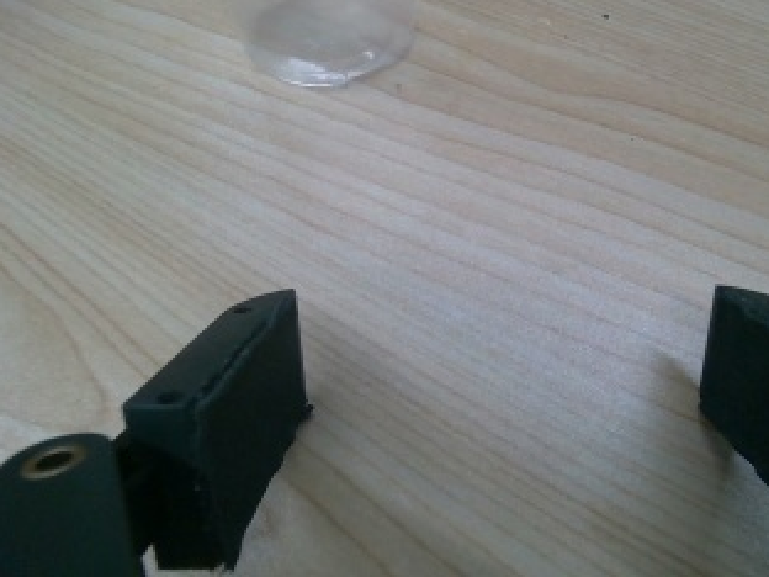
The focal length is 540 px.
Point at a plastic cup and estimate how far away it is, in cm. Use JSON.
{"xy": [326, 33], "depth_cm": 15.3}
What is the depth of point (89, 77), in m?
0.147
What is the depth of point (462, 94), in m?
0.143
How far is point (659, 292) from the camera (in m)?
0.114
